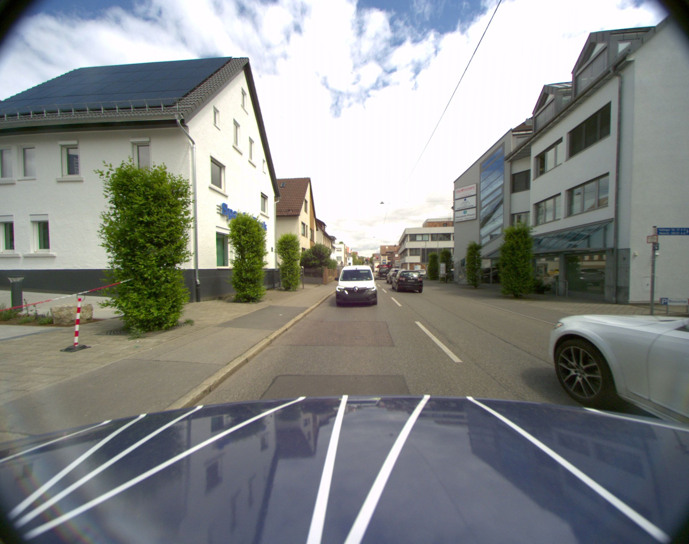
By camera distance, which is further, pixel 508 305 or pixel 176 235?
pixel 508 305

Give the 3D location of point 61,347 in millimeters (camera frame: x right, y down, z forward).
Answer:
(-5497, 1402, 4677)

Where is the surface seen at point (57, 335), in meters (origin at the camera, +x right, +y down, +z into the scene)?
(-6.49, 1.37, 5.44)

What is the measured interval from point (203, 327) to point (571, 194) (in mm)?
18933

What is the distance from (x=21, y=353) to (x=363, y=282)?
9.48m

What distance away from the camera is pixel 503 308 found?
34.2 feet

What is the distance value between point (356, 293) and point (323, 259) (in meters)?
15.2

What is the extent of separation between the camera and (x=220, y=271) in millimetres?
11323

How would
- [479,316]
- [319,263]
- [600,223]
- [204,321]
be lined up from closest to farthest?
[204,321] → [479,316] → [600,223] → [319,263]

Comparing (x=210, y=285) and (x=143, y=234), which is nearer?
(x=143, y=234)

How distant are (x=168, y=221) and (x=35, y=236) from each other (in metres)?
10.2

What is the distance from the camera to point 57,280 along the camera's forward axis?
9.85 metres

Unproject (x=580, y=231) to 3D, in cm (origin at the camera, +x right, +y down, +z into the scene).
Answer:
(1285, -235, 1322)

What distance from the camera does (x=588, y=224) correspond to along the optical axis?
1227 cm

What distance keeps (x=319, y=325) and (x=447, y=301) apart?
28.0 feet

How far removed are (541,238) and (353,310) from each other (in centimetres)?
1492

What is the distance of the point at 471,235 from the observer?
72.4ft

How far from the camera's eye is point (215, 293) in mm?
10975

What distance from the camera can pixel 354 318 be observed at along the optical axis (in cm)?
843

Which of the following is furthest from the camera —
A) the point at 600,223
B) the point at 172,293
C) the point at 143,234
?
the point at 600,223

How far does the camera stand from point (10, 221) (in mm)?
10016

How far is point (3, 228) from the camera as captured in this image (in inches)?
404

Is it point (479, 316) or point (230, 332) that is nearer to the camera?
point (230, 332)
